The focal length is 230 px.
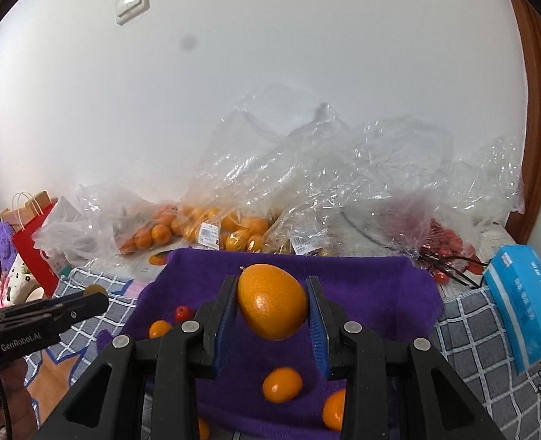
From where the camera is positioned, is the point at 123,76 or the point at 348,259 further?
the point at 123,76

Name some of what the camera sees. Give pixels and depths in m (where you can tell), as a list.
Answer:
- blue tissue pack [525, 307]
- red paper bag [35, 254]
- bright orange oval fruit [273, 301]: 0.096 m

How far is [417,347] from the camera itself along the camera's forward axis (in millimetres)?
61

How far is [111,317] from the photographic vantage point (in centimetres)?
27.0

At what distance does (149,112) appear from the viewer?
0.39 m

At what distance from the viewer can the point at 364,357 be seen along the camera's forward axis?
6.0 centimetres

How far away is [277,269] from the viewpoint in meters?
0.11

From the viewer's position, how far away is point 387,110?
30.7 centimetres

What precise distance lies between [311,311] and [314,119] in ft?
1.06

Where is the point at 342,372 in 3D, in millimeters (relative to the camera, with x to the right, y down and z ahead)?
(24, 50, 63)

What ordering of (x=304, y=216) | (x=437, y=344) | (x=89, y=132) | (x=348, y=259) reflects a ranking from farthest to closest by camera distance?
1. (x=89, y=132)
2. (x=304, y=216)
3. (x=348, y=259)
4. (x=437, y=344)

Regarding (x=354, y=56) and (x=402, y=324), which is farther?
(x=354, y=56)

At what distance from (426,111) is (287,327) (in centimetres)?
38.5

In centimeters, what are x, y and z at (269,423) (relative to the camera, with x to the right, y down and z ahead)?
(-0.1, 15.7, 13.0)

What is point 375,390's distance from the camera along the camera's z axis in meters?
0.05

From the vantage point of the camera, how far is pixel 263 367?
20.1 centimetres

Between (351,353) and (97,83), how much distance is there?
0.63 meters

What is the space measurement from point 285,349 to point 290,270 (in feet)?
0.34
